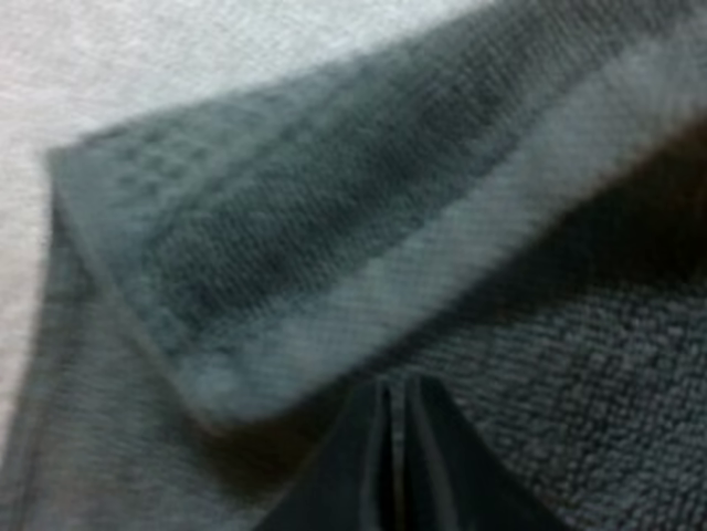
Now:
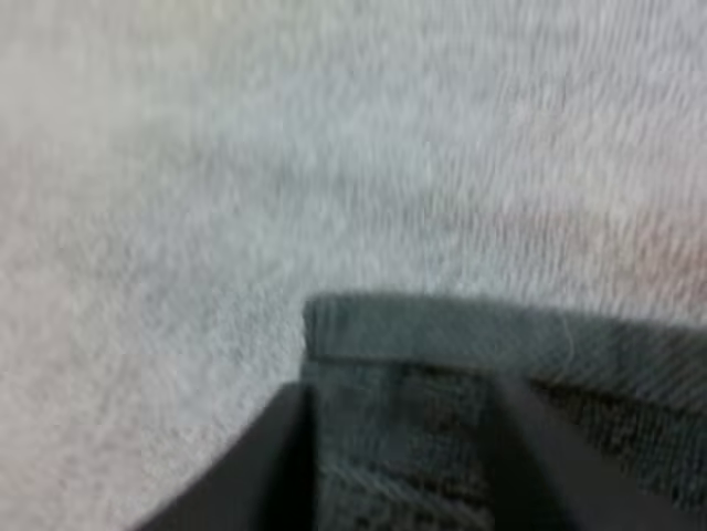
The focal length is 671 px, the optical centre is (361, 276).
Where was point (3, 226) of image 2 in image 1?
out of view
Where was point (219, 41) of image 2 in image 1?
out of view
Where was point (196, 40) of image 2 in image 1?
out of view
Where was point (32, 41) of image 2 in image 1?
out of view
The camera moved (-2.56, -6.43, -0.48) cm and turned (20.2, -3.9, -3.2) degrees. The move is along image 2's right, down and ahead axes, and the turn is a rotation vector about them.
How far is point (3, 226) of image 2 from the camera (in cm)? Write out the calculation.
Match in image 1: out of view, so can't triangulate
Depth ≈ 31.8 cm
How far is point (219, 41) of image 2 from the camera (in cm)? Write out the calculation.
Match in image 1: out of view, so can't triangulate
Depth ≈ 28.0 cm
